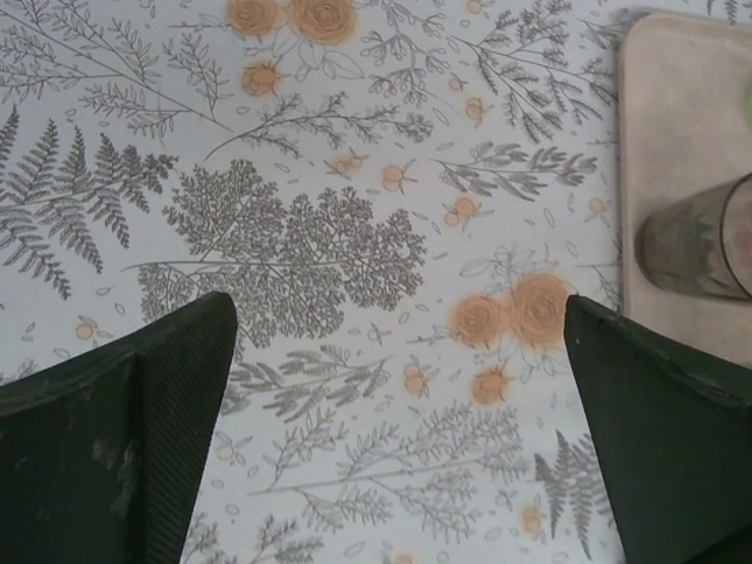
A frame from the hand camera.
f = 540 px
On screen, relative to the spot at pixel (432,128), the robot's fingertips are lower.
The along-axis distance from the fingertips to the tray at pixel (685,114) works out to 218 mm.
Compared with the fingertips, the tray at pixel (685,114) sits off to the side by 196 mm right.
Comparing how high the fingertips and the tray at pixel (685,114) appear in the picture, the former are lower.
